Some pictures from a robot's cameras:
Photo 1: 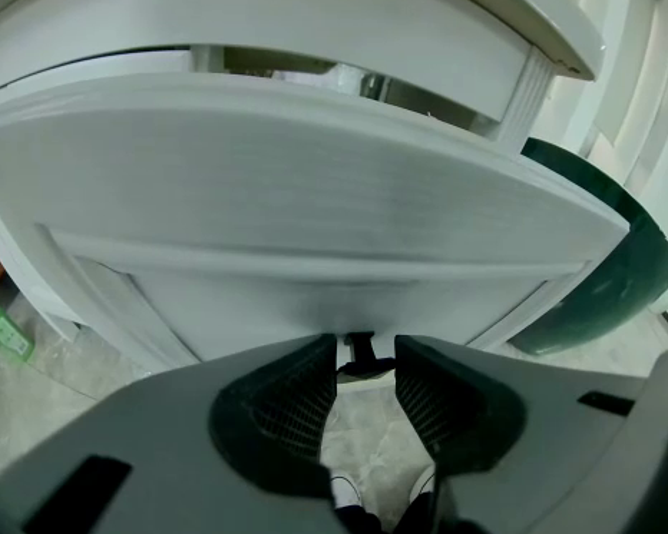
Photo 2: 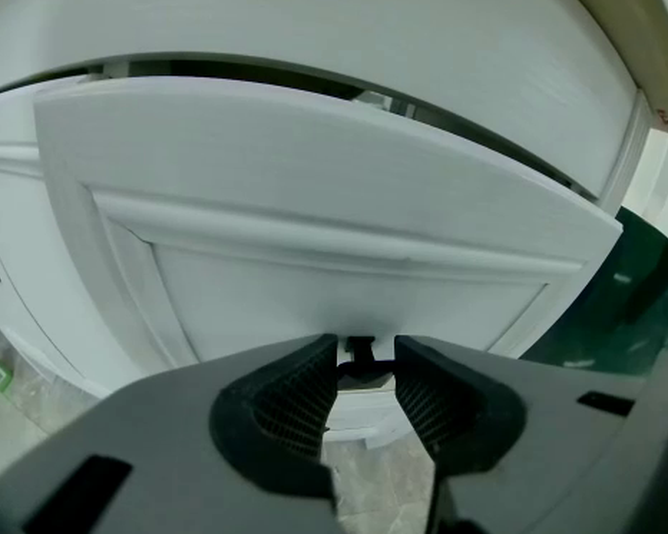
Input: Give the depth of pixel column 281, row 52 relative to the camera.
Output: 55 mm
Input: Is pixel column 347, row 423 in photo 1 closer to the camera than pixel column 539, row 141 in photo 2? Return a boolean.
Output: false
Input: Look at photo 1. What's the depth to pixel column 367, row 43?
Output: 108 mm
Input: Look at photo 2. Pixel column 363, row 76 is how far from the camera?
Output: 61 mm
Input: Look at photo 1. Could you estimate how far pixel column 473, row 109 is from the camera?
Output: 146 mm
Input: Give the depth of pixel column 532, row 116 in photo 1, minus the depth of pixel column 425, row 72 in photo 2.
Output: 82 mm
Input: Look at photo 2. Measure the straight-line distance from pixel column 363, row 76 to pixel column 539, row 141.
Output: 96 mm
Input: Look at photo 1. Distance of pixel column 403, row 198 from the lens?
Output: 62 mm
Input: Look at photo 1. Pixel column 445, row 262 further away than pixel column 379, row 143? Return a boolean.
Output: true
